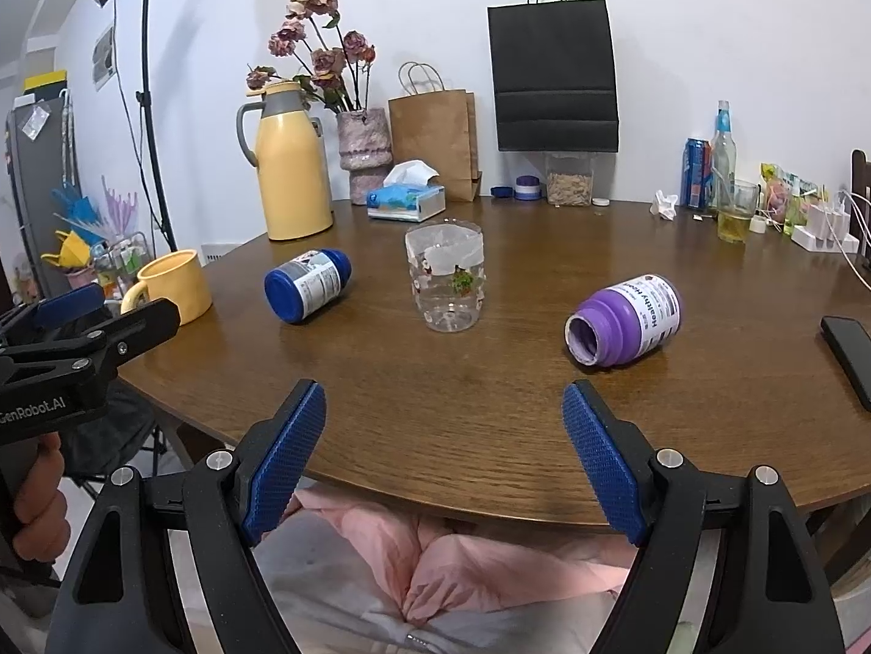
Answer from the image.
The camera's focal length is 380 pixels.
Of the black paper bag near (553, 72) and the blue-lidded jar near (313, 278), the shallower in depth is the blue-lidded jar.
The camera is separated from the brown paper bag near (431, 124) by thirty-two inches.
Of the purple bottle and the yellow mug, the camera is farther from the yellow mug.
